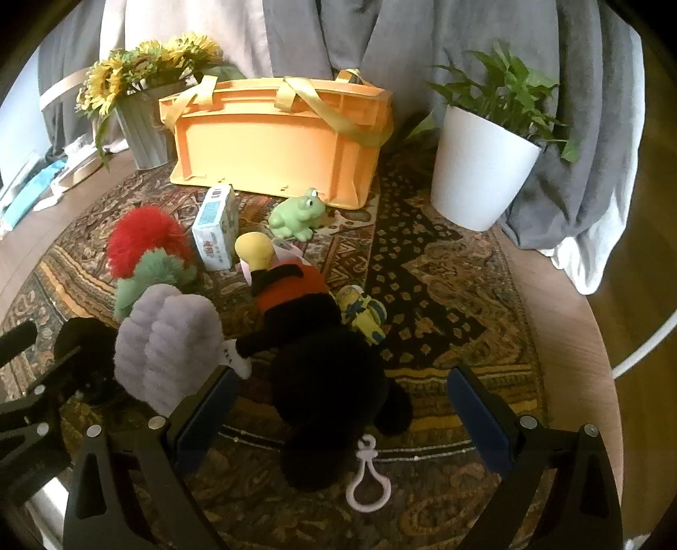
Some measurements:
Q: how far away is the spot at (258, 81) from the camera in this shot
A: 321 mm.
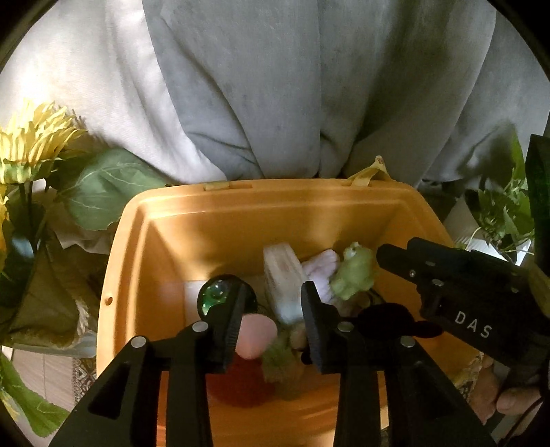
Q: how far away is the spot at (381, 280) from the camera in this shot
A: 230 mm.
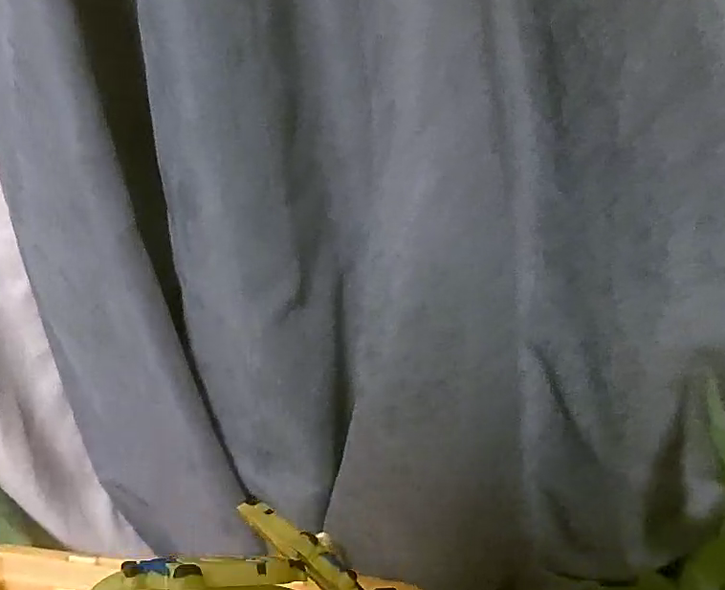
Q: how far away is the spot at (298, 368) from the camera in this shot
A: 335 mm.
